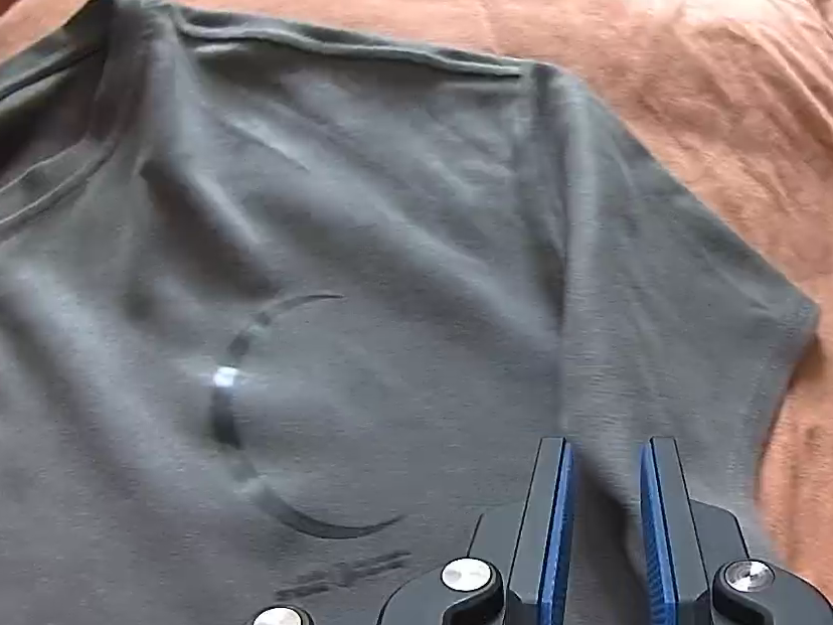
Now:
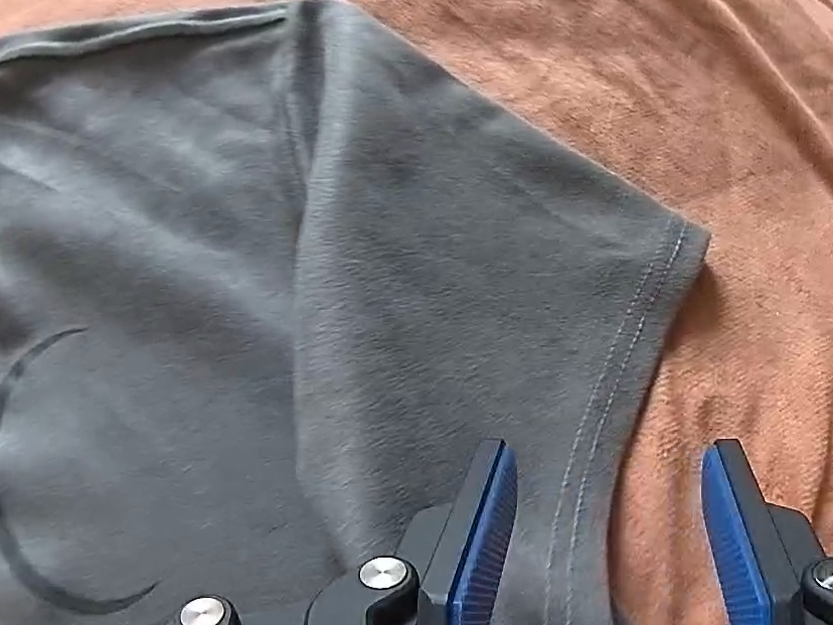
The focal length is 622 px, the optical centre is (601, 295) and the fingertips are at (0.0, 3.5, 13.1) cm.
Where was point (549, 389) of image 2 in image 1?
[718, 401]
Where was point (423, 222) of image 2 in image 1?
[645, 267]
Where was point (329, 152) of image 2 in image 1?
[588, 201]
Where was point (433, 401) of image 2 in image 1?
[663, 393]
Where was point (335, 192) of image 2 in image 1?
[600, 234]
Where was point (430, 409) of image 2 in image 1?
[662, 399]
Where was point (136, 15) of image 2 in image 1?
[378, 34]
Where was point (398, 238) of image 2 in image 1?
[636, 275]
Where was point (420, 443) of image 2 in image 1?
[657, 421]
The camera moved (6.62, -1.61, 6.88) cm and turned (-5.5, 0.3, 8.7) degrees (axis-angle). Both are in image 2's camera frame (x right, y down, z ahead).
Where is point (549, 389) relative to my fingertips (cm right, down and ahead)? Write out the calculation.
In image 1: (718, 401)
Lens distortion: small
With the camera's turn undone = (718, 401) rotated by (5.5, -0.3, -8.7) degrees = (723, 322)
Parallax in x = 723 - 549 = 174 px
Pixels from centre = 723 - 601 = 122 px
Depth = (focal length * move right - pixels from centre * move ahead) / parallax = (622 * 6.62 - 122 * 6.88) / 174 = (4117.64 - 839.36) / 174 = 3278.28 / 174 = 18.8 cm
Right of the camera = (x - centre x) * depth / focal length = (549 - 601) * 18.8 / 622 = -1.6 cm
Down from the camera = (y - centre y) * depth / focal length = (389 - 295) * 18.8 / 622 = 2.8 cm
From the fingertips = (right, down, depth) - fingertips = (-1.6, 2.8, 18.8) - (0.0, 3.5, 13.1) = (-1.6, -0.7, 5.7) cm
Would closing now pinch that exact spot? no
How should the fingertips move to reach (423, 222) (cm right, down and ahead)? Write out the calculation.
In image 1: (645, 267)
Lens distortion: small
With the camera's turn undone = (645, 267) rotated by (5.5, -0.3, -8.7) degrees = (633, 201)
Parallax in x = 633 - 423 = 210 px
Pixels from centre = 633 - 601 = 32 px
Depth = (focal length * move right - pixels from centre * move ahead) / parallax = (622 * 6.62 - 32 * 6.88) / 210 = (4117.64 - 220.16) / 210 = 3897.48 / 210 = 18.6 cm
Right of the camera: about -5.5 cm
Down from the camera: about -2.2 cm
From the fingertips = (right, down, depth) - fingertips = (-5.5, -2.2, 18.6) - (0.0, 3.5, 13.1) = (-5.5, -5.7, 5.5) cm
Would closing now pinch that exact spot? no
